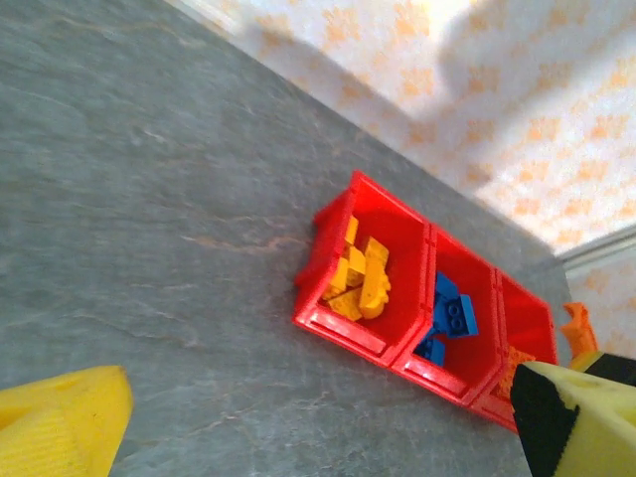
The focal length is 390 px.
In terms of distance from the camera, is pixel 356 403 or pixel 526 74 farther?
pixel 526 74

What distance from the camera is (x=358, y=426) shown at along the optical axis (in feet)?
1.30

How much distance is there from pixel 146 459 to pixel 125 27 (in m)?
0.46

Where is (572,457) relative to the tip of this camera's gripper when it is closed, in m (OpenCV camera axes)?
(0.046, 0.005, -0.024)

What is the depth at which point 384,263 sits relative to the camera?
1.584 feet

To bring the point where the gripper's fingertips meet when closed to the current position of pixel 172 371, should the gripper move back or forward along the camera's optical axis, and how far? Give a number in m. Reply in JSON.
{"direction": "forward", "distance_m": 0.230}

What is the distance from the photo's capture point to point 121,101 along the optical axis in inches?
16.04

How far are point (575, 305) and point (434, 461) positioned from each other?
224mm

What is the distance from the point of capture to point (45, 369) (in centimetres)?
27.7

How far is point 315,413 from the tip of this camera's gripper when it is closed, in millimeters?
313

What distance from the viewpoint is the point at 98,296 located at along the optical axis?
317 mm

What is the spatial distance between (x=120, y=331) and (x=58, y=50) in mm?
296

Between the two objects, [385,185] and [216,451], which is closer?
[216,451]

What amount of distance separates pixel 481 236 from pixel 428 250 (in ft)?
0.95

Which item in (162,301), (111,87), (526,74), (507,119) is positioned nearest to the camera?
(162,301)

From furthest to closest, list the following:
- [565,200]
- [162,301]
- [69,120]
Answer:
[565,200]
[69,120]
[162,301]

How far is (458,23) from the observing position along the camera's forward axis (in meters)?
0.51

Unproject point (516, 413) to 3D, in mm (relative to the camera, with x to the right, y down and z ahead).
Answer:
(47, 41, 90)

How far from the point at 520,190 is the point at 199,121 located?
0.60m

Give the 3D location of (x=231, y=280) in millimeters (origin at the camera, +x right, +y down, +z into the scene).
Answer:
(-81, 41, 388)

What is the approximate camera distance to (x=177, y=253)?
369mm

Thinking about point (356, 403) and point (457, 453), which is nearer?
point (356, 403)

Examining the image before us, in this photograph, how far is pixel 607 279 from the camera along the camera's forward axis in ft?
2.60

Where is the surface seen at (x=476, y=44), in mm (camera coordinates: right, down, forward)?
(224, -267, 531)

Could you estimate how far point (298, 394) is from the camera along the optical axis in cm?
37.5

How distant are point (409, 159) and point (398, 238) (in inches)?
9.91

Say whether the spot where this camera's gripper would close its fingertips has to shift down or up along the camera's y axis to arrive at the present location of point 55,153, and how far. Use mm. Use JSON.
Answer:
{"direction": "up", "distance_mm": 112}
